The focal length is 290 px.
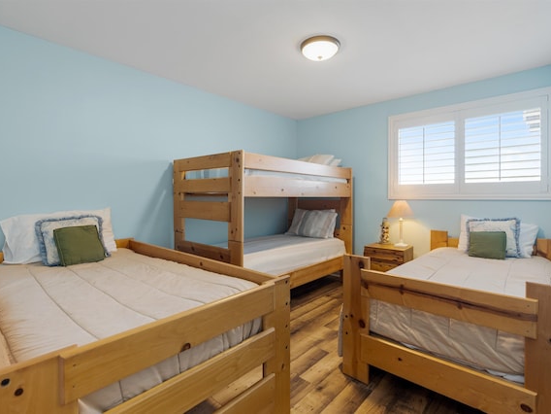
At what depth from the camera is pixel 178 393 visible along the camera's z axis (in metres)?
0.98

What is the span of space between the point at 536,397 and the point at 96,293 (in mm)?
1997

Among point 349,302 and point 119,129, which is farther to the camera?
point 119,129

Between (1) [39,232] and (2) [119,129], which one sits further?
(2) [119,129]

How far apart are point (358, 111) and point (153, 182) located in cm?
269

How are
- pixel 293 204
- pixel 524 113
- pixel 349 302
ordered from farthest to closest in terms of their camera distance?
pixel 293 204, pixel 524 113, pixel 349 302

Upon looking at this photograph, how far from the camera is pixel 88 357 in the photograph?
792 mm

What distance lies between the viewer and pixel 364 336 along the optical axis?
1.72m

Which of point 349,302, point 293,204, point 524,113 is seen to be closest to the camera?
point 349,302

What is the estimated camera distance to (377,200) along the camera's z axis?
3.64 meters

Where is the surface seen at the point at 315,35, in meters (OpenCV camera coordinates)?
(0.30, -1.26, 2.11)

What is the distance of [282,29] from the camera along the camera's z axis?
6.68 ft

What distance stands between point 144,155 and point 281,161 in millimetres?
1319

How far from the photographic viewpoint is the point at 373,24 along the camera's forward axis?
199 centimetres

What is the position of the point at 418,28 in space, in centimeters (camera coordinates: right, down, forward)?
(101, -126, 203)

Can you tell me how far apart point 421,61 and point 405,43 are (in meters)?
0.42

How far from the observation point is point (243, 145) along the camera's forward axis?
3661 mm

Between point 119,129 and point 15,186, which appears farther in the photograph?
point 119,129

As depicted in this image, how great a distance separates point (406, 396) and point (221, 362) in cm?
116

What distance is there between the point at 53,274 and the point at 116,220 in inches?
35.4

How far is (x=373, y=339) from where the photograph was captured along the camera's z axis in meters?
1.68

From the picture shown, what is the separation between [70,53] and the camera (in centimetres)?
229

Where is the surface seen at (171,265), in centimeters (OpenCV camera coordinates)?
(-70, 39, 191)
